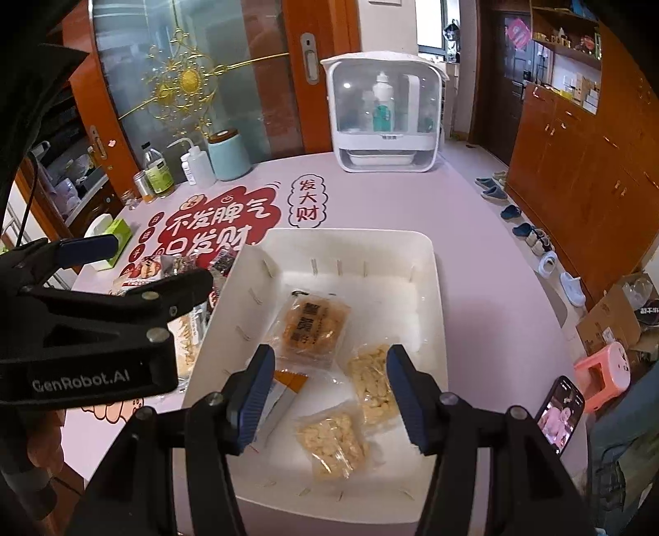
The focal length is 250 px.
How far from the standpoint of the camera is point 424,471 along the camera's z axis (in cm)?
20.6

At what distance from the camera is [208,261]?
438mm

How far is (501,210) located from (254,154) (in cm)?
181.5

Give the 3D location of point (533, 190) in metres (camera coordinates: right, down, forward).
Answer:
(1.566, -0.718, 1.370)

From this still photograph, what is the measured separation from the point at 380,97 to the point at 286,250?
42.1cm

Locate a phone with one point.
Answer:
(558,414)

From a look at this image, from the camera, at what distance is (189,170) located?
62.4 centimetres

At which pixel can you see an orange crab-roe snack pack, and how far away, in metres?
(313, 324), 0.289 metres

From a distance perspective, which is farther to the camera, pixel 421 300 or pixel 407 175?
pixel 407 175

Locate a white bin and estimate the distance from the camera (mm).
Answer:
(437, 289), 249 mm

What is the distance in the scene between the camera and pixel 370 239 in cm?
32.2

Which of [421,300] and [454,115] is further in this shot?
[454,115]

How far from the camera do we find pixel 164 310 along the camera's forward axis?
3.13 inches

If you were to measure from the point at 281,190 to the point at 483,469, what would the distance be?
0.645 metres

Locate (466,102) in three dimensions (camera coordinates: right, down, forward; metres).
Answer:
(1.638, -2.194, 2.117)

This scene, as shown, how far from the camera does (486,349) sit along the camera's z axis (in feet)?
0.939

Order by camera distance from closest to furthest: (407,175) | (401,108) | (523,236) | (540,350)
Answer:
(540,350) < (401,108) < (407,175) < (523,236)

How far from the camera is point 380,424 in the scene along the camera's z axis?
249mm

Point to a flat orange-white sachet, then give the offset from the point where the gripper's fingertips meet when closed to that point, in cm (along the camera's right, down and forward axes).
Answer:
(288,382), offset (-4.9, 7.6, 14.2)

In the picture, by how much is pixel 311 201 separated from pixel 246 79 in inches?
17.77

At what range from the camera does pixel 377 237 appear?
1.042ft
